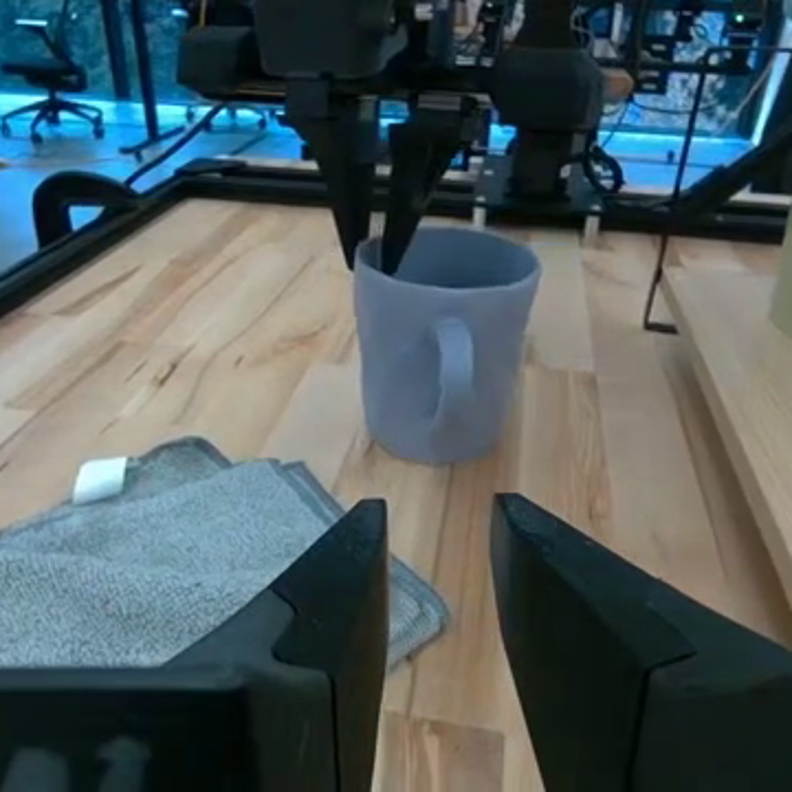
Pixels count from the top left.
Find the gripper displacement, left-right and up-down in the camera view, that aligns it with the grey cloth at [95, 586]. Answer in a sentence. That's 10.9 centimetres left and 9.3 centimetres down.
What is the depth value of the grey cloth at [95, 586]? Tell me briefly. Estimated at 25.4 centimetres.
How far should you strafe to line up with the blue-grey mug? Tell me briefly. Should be 2.0 centimetres right.
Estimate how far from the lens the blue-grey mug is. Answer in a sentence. It's about 30.2 centimetres away.
